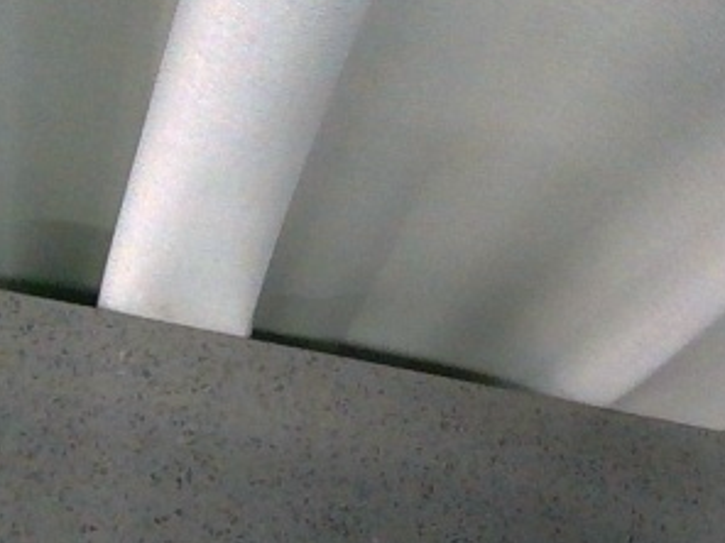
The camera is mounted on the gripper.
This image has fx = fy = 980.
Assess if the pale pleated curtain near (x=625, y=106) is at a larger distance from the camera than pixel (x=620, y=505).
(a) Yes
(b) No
b

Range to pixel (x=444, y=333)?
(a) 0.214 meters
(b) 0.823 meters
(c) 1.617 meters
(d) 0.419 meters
d

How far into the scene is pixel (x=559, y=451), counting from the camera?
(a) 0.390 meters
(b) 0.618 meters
a

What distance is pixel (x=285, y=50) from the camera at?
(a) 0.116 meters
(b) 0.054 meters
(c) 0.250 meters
c

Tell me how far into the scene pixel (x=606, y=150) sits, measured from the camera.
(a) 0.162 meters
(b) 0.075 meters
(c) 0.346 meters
c

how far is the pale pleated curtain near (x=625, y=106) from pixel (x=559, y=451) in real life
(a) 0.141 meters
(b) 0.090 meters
a

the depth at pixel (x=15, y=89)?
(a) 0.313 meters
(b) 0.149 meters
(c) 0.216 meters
a

